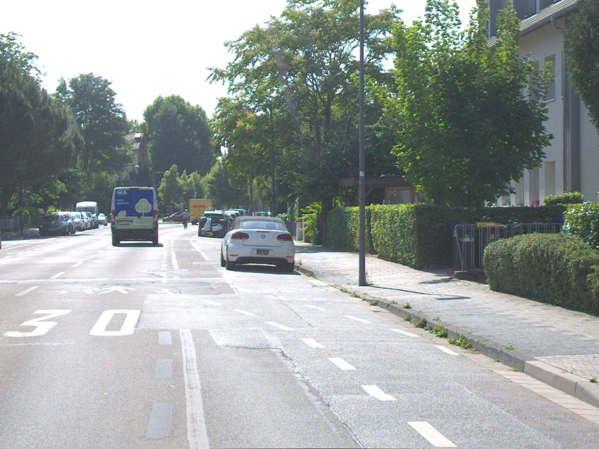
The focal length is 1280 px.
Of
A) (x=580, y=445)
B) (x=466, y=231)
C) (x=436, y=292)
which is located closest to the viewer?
(x=580, y=445)

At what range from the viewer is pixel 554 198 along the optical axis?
37435 millimetres

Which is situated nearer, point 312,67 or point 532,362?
point 532,362

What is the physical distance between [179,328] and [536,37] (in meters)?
22.6

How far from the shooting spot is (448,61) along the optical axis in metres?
30.9

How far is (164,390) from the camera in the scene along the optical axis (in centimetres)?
1142

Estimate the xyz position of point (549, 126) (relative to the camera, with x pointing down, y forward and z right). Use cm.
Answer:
(-233, 3064, 598)

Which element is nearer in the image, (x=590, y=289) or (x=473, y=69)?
(x=590, y=289)

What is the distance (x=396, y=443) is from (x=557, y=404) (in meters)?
2.70

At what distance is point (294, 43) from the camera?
169 ft

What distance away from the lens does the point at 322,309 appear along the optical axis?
2062 centimetres

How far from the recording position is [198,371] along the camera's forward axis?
41.8 ft

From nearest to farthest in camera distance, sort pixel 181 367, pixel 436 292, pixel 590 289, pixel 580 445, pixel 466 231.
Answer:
pixel 580 445, pixel 181 367, pixel 590 289, pixel 436 292, pixel 466 231

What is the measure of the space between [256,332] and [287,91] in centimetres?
4070

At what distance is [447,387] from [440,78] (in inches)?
761

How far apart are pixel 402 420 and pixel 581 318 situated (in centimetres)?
838

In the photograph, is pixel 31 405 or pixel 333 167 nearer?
pixel 31 405

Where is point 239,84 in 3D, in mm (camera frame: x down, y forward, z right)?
(-5923, 54692, -2584)

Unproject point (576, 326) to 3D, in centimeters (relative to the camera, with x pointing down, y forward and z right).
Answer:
(132, 1654, 358)

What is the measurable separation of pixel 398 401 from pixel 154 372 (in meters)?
2.88

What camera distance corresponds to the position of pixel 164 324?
59.0 ft

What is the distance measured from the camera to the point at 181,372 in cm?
1270

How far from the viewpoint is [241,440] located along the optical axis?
891 cm
